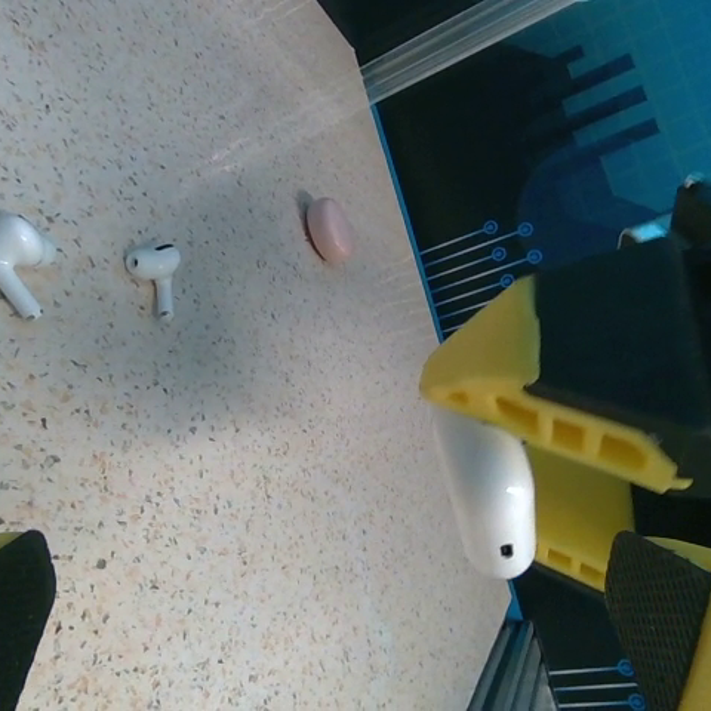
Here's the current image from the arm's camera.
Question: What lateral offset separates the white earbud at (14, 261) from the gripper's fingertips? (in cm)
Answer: Looks like 9.9 cm to the left.

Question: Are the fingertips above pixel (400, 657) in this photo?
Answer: Yes.

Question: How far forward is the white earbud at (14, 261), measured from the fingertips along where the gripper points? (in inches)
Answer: 4.0 in or so.

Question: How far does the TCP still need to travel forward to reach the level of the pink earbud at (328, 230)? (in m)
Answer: Still 0.340 m.

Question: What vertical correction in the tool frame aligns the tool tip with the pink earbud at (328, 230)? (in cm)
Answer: Shift 3.5 cm down.

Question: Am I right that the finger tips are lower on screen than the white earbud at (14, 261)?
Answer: Yes.

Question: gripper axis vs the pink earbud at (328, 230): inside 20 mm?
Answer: No

